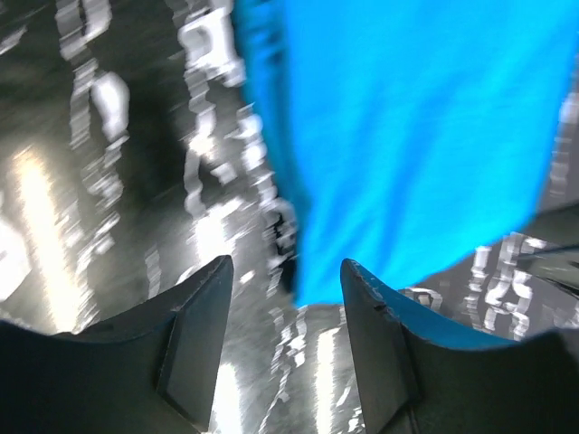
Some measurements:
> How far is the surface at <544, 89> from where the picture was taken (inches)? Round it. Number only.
9
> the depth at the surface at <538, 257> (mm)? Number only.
267
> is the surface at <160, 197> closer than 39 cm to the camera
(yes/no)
yes
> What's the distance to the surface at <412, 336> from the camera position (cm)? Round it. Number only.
7
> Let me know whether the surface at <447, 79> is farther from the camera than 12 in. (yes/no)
no
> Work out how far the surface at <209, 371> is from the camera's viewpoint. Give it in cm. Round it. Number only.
11
